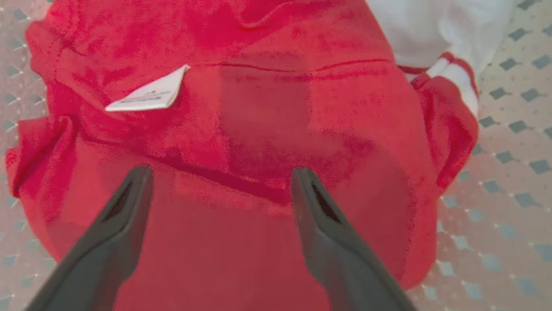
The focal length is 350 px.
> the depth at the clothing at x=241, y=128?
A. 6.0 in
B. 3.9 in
A
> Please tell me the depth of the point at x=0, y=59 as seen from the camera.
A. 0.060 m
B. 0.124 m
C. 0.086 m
B
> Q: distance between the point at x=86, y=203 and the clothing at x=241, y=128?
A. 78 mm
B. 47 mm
A
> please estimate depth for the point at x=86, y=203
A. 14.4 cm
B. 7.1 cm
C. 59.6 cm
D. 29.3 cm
A
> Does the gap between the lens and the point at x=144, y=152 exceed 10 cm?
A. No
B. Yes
B
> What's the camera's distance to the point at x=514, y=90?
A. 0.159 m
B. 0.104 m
A
